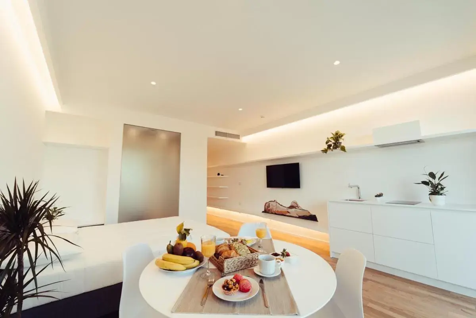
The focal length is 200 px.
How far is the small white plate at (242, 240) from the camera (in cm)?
165.9
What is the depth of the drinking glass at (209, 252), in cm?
125.1
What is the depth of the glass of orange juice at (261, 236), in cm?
158.2
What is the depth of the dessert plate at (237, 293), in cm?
92.7
